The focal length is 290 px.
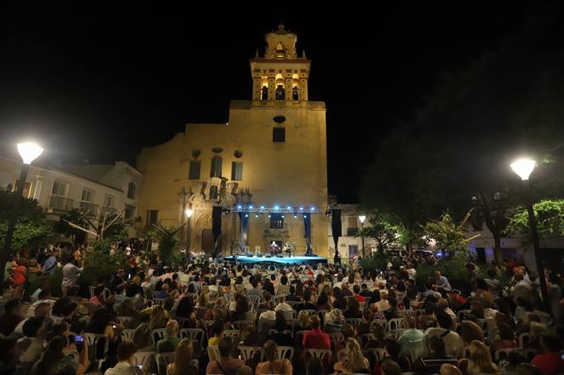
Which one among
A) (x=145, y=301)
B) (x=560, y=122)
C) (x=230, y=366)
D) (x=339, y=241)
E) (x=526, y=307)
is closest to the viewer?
(x=230, y=366)

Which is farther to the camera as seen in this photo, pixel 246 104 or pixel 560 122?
pixel 246 104

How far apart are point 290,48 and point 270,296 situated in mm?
29917

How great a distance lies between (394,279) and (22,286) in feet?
36.2

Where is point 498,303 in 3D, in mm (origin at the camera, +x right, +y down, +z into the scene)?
(5053, 2720, 6801)

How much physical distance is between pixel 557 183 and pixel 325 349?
435 inches

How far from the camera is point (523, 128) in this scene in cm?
1015

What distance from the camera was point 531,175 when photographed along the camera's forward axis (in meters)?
10.9

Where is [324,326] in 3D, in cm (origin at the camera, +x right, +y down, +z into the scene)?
(72, 237, 495)

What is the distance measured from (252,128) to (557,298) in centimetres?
2508

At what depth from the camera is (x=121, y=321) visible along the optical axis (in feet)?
16.3

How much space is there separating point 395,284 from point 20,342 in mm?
9067

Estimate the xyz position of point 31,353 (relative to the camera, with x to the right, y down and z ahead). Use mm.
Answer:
(-2996, 1990, 3496)

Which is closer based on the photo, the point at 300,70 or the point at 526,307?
the point at 526,307

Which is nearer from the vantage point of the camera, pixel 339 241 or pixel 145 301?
pixel 145 301

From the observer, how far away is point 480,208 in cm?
1608

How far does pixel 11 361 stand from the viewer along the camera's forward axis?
3.00 metres

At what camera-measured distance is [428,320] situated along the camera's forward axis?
16.1ft

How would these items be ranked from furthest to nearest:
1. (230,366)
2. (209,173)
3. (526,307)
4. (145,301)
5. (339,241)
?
(339,241)
(209,173)
(145,301)
(526,307)
(230,366)

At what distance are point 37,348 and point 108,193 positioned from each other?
22.6 m

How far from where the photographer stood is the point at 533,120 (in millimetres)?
9750

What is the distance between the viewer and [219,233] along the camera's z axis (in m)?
20.4

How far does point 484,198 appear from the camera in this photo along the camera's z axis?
49.5 ft
